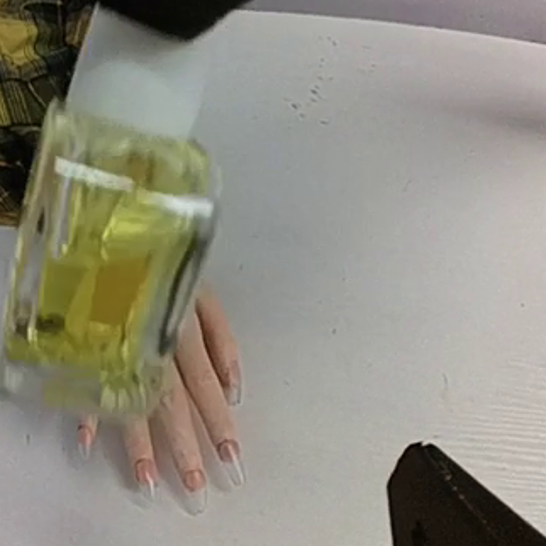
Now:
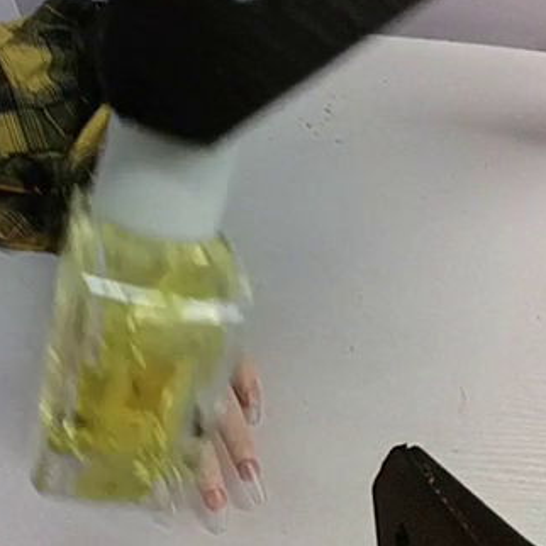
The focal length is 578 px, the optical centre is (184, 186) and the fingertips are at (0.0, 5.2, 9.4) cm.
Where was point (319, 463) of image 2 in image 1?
[300, 445]
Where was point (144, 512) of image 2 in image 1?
[123, 492]
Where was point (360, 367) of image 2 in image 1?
[343, 349]
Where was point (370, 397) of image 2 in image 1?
[353, 379]
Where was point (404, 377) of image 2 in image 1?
[387, 360]
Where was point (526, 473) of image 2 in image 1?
[508, 461]
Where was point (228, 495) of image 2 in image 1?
[206, 476]
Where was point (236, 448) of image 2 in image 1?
[216, 429]
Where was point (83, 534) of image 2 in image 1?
[62, 516]
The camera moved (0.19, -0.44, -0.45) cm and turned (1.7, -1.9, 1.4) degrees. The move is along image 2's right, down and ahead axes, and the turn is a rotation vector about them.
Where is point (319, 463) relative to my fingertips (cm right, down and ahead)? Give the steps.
Same point in image 1: (300, 445)
Lens distortion: too large to triangulate
Depth by eye: about 28.8 cm
Right of the camera: about 7.4 cm
Down from the camera: about 15.3 cm
From the fingertips = (right, down, depth) - fingertips = (7.4, 15.3, 28.8) - (0.0, 5.2, 9.4) = (7.4, 10.1, 19.4) cm
Between the fingers? no
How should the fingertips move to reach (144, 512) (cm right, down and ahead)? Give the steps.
Same point in image 1: (123, 492)
Lens distortion: too large to triangulate
Depth by eye: about 28.9 cm
Right of the camera: about -2.2 cm
Down from the camera: about 18.3 cm
From the fingertips = (right, down, depth) - fingertips = (-2.2, 18.3, 28.9) - (0.0, 5.2, 9.4) = (-2.2, 13.1, 19.5) cm
Between the fingers? no
